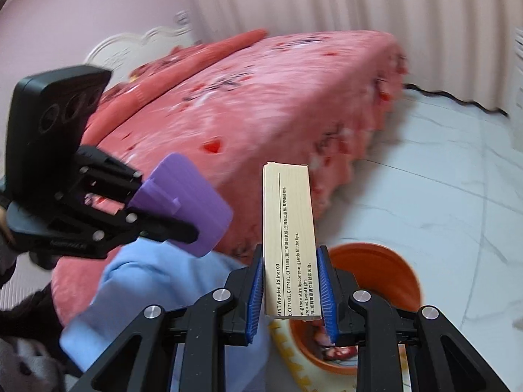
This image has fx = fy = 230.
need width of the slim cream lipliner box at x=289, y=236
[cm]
2.8
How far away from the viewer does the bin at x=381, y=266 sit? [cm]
39.4
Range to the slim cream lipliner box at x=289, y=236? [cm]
12.1
